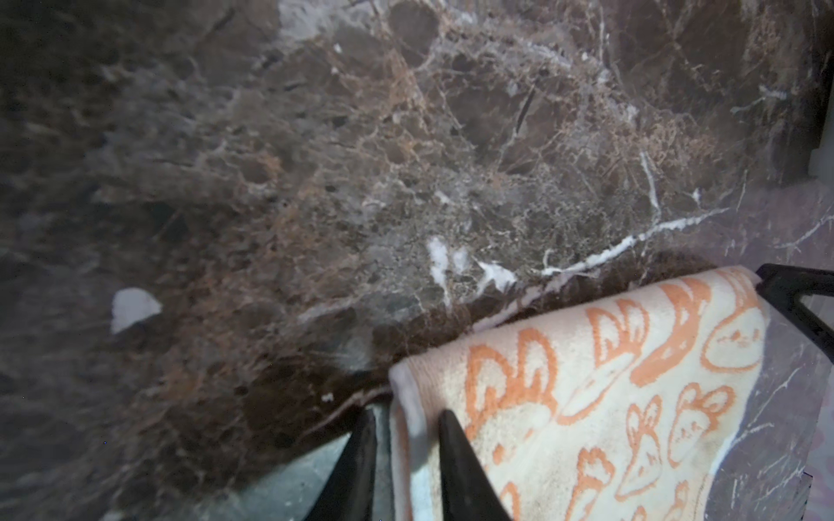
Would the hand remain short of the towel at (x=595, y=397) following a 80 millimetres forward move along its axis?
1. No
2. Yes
1. No
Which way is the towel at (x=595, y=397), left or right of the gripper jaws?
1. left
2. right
2. right
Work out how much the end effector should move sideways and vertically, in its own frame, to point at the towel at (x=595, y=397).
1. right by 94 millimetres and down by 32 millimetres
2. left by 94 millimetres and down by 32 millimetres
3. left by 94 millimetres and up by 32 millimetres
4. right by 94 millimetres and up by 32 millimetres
1. right by 94 millimetres and down by 32 millimetres
